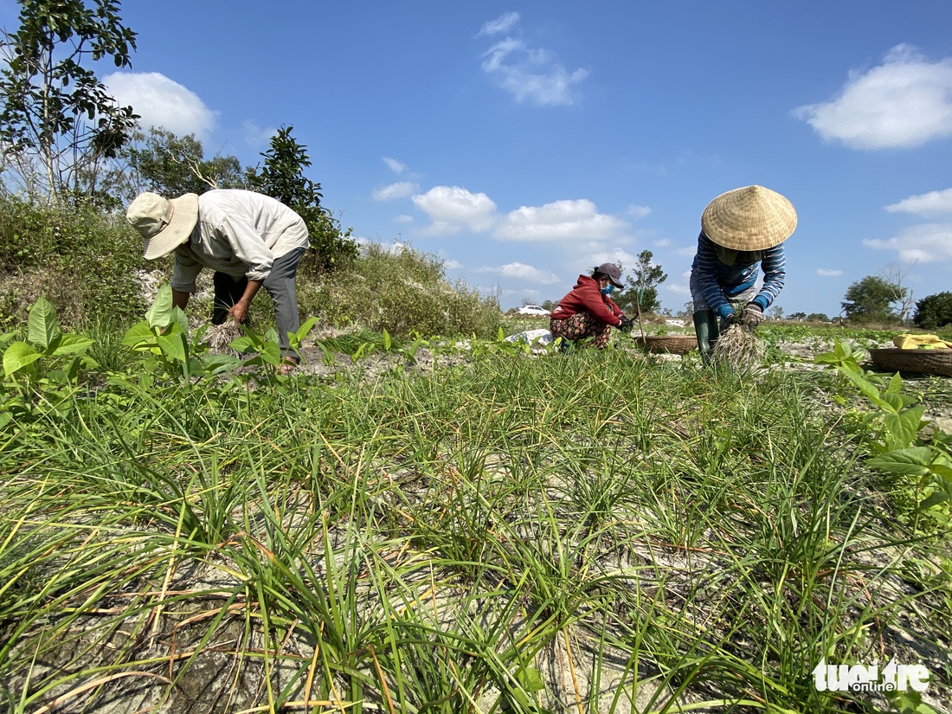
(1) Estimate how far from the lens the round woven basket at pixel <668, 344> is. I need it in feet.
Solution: 12.0
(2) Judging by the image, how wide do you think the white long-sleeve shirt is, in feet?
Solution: 1.5
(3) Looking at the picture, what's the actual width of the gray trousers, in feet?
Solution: 1.3
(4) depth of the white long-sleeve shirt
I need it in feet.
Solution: 8.0
